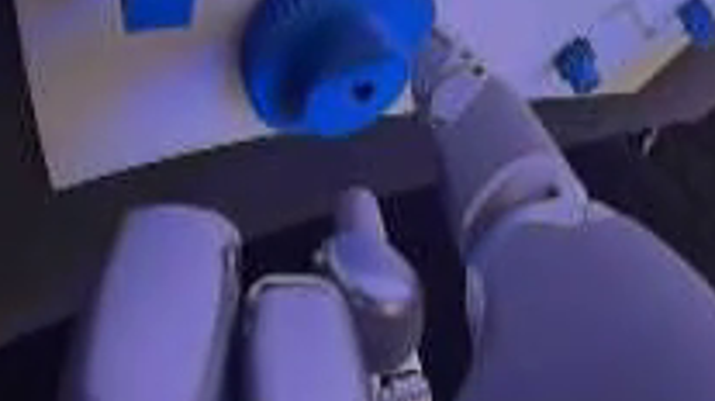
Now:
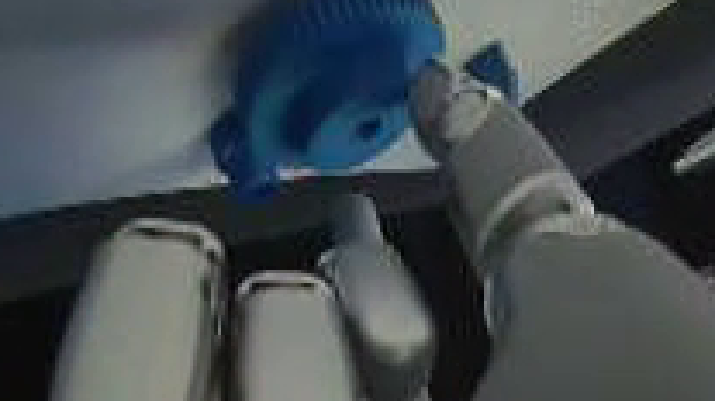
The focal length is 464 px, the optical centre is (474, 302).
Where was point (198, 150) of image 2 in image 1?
[543, 66]
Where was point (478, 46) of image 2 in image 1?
out of view
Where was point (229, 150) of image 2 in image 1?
[575, 61]
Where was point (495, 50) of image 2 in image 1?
out of view
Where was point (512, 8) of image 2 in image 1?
out of view
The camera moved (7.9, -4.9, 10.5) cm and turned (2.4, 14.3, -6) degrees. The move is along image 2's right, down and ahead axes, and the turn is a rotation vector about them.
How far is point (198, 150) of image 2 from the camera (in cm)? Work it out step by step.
Same point in image 1: (543, 66)
Lens distortion: too large to triangulate
Depth: about 13.6 cm
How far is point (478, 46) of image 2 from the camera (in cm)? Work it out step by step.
Same point in image 1: out of view, so can't triangulate
Depth: about 16.6 cm
